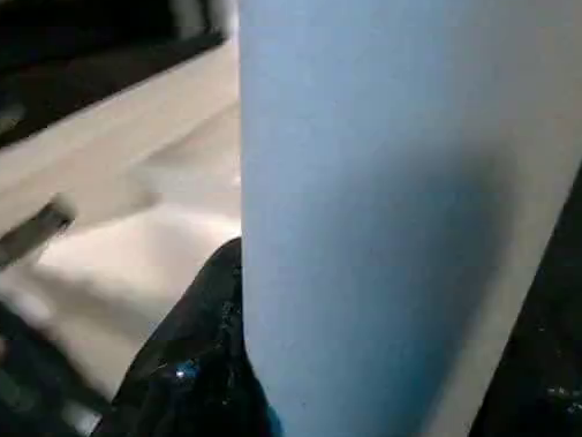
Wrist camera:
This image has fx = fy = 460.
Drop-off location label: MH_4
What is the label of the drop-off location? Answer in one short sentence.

The drop-off location label is MH_4.

For this image, determine the depth of the spot located at [430, 185].

47 mm

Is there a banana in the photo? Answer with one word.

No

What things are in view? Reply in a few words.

Pale bluish object, black gripper fingers, white surface

How far away does the spot at pixel [499, 43] sit from the point where this was shot?

40 mm

Estimate the distance between the camera and the spot at pixel [407, 138].

45 mm

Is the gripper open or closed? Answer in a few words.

Partly open, around something

